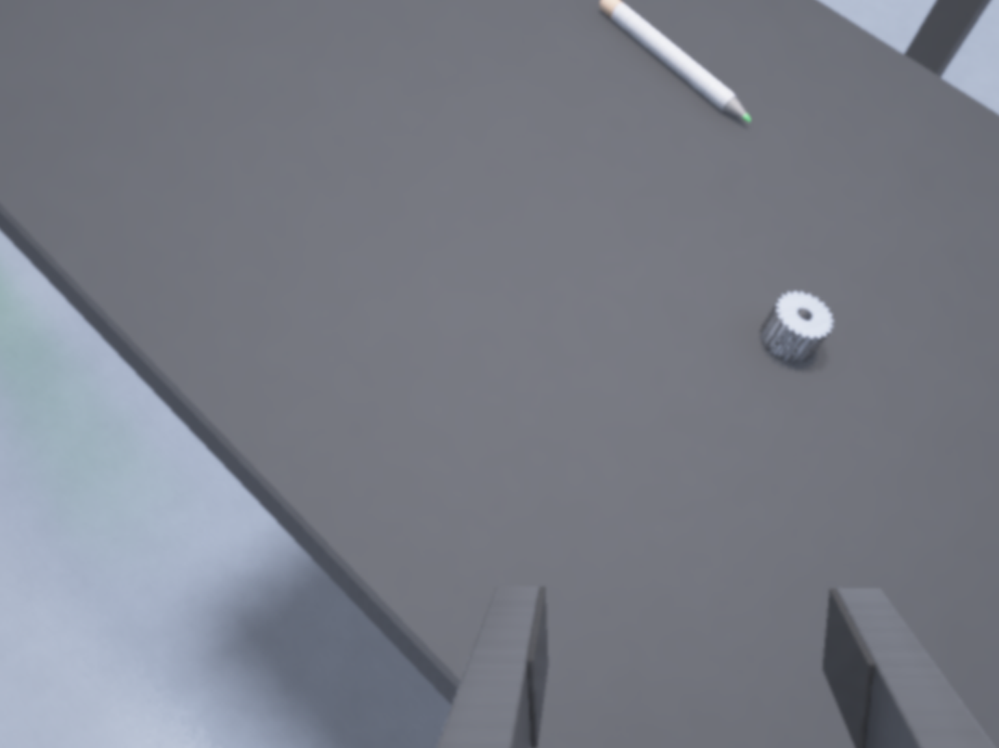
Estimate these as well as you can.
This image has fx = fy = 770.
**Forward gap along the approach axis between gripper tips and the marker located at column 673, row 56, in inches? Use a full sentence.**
Along the tool axis, the marker located at column 673, row 56 sits beyond the tool tip by 16.6 inches.

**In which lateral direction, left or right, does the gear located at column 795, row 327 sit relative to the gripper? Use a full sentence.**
Horizontally, the gear located at column 795, row 327 is offset from the gripper to the right.

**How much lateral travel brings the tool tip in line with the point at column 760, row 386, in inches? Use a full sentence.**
Laterally, the point at column 760, row 386 lies away from the gripper tips by 2.3 inches to the right.

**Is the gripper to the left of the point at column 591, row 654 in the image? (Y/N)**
N

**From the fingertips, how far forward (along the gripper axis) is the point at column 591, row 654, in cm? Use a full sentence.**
The approach depth from the fingertips to the point at column 591, row 654 is about 13.3 centimeters.

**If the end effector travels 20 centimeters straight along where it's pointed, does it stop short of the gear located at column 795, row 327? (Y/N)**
Y

